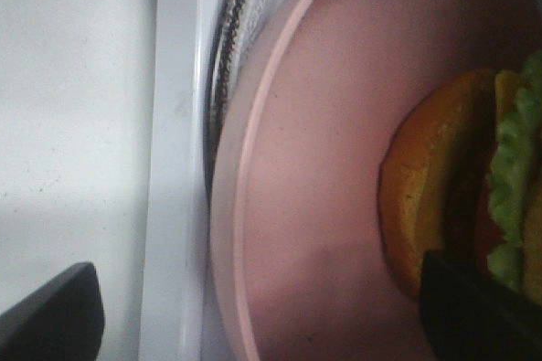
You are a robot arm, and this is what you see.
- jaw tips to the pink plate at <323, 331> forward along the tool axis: 4.0 centimeters
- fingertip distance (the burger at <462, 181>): 9.9 centimeters
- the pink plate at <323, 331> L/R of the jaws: right
